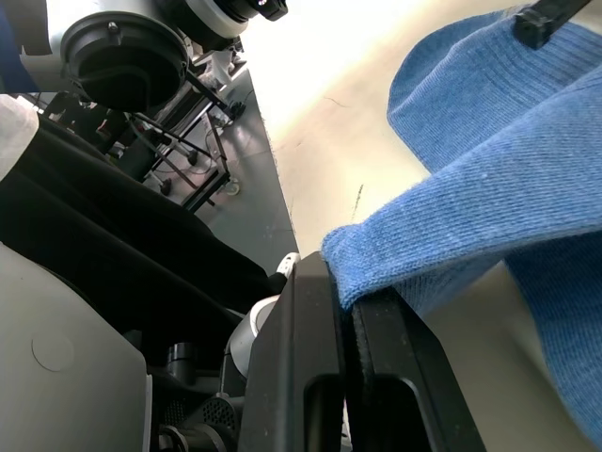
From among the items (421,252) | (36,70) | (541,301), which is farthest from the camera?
(36,70)

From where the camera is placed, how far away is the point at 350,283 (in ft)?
0.225

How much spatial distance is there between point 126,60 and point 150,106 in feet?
0.118

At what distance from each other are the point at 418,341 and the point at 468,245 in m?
0.019

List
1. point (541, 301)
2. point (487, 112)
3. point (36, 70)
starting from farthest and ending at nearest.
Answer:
1. point (36, 70)
2. point (487, 112)
3. point (541, 301)

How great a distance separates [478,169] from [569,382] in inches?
2.44

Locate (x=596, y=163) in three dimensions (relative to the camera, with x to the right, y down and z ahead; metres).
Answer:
(0.055, -0.011, 0.067)

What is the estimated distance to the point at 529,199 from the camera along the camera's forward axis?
64mm

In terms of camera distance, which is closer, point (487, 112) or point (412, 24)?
point (487, 112)

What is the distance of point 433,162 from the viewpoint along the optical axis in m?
0.158

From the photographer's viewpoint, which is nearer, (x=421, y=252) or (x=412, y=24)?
(x=421, y=252)

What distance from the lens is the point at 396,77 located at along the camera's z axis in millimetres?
198

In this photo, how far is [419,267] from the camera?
0.066m

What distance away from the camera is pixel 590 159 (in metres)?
0.067

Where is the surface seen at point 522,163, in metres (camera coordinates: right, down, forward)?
(0.041, -0.011, 0.068)

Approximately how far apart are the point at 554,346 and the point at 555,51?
0.110 m

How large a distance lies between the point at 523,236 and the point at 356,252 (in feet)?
0.096

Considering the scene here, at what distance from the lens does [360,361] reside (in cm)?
6.0

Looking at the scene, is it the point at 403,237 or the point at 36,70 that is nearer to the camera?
the point at 403,237

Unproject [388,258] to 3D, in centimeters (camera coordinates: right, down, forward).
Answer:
(1.6, 0.6, 6.8)

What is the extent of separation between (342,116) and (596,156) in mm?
181

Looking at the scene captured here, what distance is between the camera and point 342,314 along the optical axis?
0.068 metres

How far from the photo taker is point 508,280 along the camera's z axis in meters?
0.112
